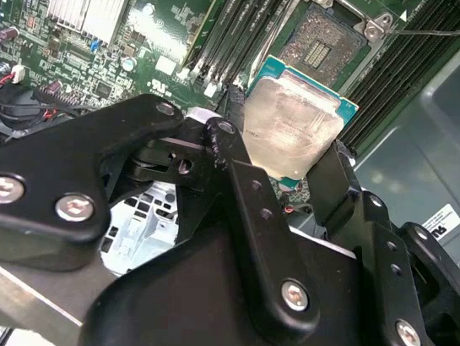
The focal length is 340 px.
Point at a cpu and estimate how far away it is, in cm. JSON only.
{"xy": [292, 123], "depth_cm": 14.2}
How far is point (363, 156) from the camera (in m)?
0.302
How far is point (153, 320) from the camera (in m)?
0.053
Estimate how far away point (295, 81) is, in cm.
13.6
